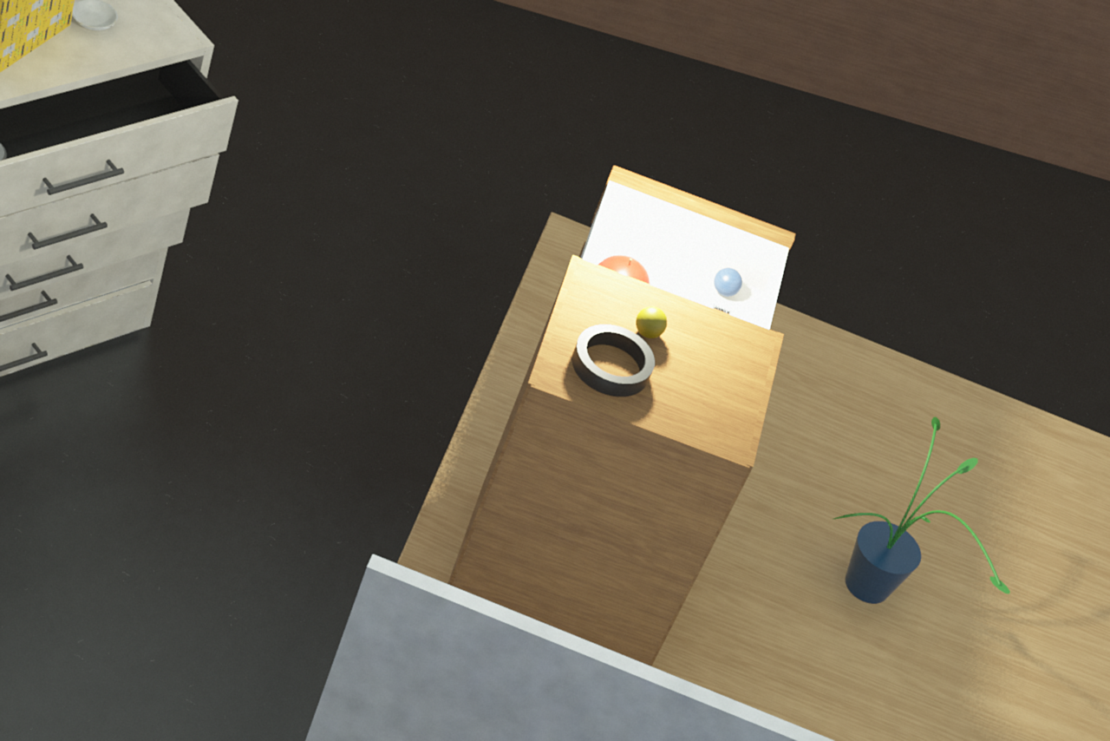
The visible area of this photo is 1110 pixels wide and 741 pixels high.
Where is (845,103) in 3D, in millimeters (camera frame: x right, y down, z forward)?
(717, -658, 5787)

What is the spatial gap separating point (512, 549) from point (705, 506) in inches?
10.91

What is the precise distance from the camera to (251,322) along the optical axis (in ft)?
15.370

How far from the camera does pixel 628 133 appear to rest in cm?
545.8

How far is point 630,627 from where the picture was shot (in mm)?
3059

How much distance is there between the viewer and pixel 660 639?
3061 mm

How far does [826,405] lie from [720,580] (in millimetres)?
442

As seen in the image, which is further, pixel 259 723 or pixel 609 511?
pixel 259 723

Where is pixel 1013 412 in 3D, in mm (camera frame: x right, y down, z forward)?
(732, 67, 3748)

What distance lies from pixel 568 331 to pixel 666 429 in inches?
7.19

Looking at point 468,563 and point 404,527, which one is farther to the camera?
point 404,527

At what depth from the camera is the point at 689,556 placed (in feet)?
9.675

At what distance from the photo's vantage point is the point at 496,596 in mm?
3076

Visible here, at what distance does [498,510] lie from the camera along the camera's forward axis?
2.971 m

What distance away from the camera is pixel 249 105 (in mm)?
5146

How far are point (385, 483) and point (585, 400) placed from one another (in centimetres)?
170.4

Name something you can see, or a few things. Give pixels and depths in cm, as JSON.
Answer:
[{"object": "ball", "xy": [728, 281], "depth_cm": 317.8}]

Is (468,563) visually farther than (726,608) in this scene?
No
